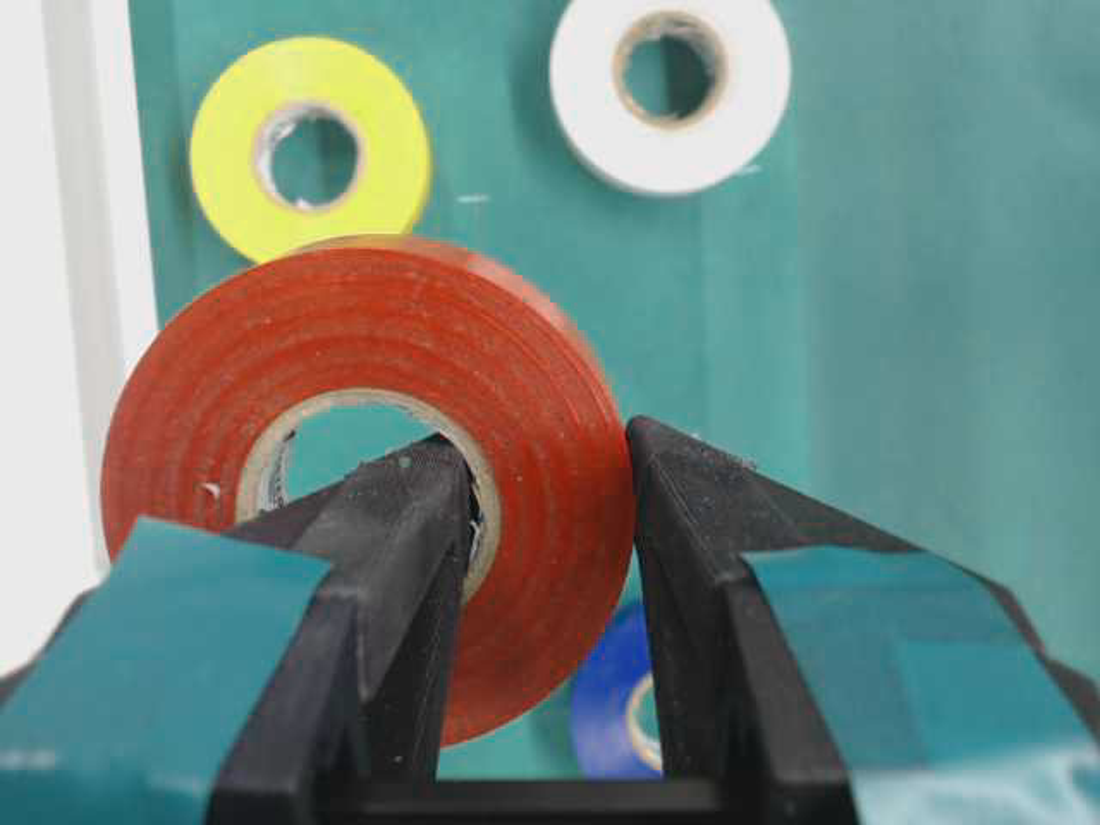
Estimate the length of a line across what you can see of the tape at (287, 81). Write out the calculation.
True span ≈ 7.6 cm
Edge pixels: (191, 166), (422, 120)
Span in pixels = √((422 − 191)² + (166 − 120)²) = 236 px
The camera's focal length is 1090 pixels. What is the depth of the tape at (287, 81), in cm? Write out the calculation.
Depth = focal length × true span / span in pixels = 1090 × 7.6 / 236 = 35.1 cm
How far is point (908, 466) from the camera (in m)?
0.389
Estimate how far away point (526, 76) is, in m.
0.377
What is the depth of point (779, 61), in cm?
36.3
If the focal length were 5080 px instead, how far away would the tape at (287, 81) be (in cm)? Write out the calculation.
Depth = focal length × true span / span in pixels = 5080 × 7.6 / 236 = 163.6 cm
